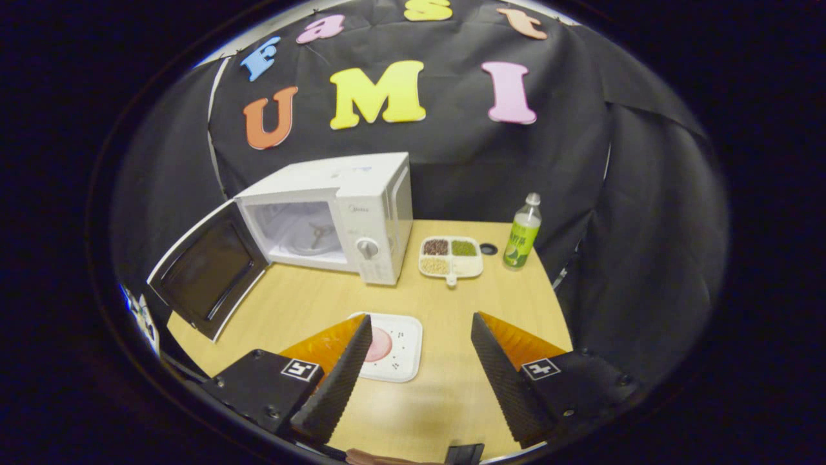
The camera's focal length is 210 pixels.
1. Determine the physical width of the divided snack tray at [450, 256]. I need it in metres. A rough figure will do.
0.16 m or so.
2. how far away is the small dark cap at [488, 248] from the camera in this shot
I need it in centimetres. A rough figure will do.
55 cm.
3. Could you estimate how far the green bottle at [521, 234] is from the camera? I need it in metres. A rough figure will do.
0.39 m.
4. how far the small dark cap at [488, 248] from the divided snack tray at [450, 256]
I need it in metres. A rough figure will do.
approx 0.12 m
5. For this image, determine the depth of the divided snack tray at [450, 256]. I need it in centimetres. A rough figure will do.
Close to 52 cm.
